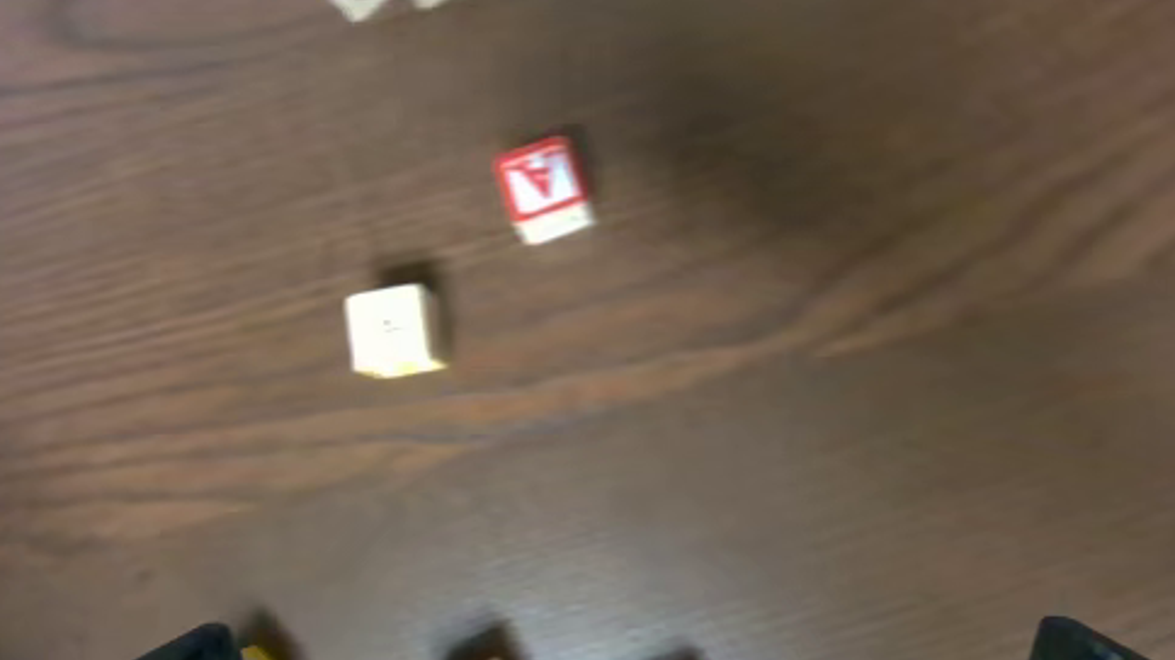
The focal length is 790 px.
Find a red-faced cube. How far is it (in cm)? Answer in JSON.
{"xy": [547, 212], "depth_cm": 31.2}
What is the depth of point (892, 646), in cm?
31.6
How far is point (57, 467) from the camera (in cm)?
34.7
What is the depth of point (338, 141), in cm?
35.2
